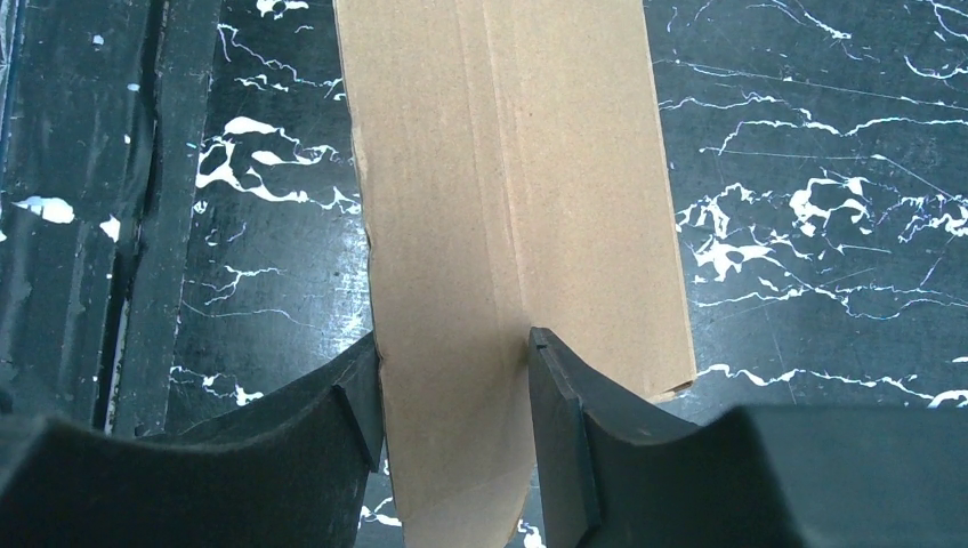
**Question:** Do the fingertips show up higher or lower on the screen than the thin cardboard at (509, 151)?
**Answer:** lower

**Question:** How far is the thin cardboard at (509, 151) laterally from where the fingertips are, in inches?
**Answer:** 0.6 inches to the right

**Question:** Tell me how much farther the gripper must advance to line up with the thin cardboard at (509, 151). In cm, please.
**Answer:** 5.0 centimeters

